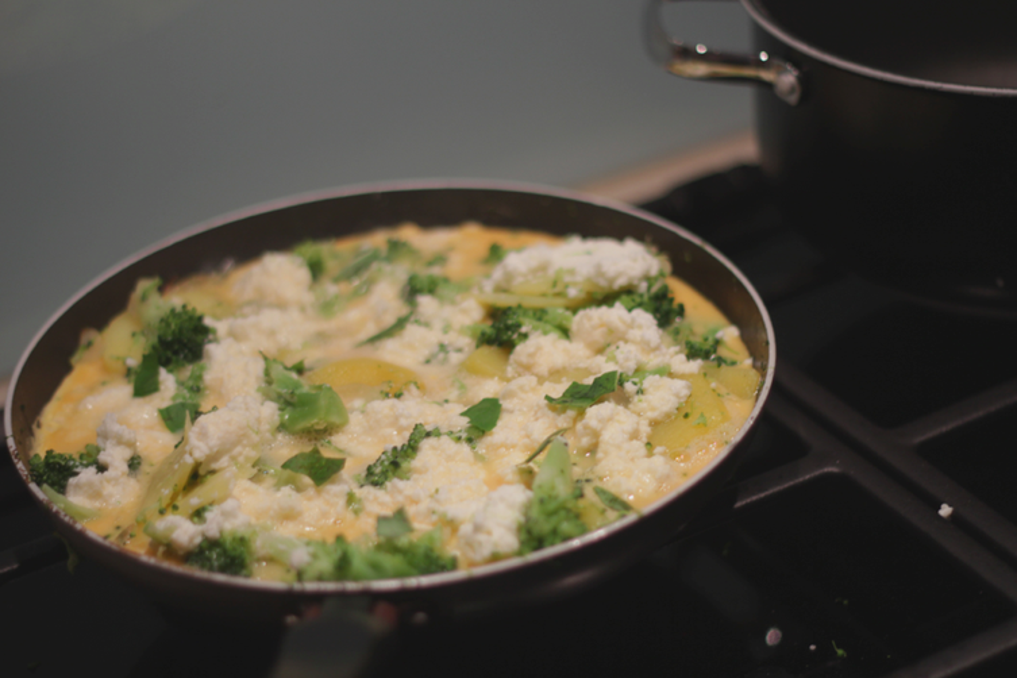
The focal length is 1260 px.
Please verify whether the lens is less than 27 cm from the scrambled egg. Answer yes or no. -> no
Which is at less depth: the green broccoli at <366, 554> or the parsley leaf at <586, 392>? Tell me briefly. -> the green broccoli
Need depth of the white cheese crumble at <578, 265> from the camera. Answer in centimeters. Tell me briefly. -> Maybe 48.4 cm.
Tell me how far it is between the green broccoli at <366, 554> and the scrambled egg at <393, 403>. Answer in centimeters. Tell me briefly. -> Somewhere around 7.6 cm.
If I'm looking through this camera, how far away is the potato slice at <363, 377>? Answer in centimeters. Tell me briefly. -> Depth: 45.9 cm.
The parsley leaf at <586, 392> from the cooked vegetable at <553, 503>, distance? Answer in centimeters. Tell me briefly. -> About 6.0 cm, straight-line.
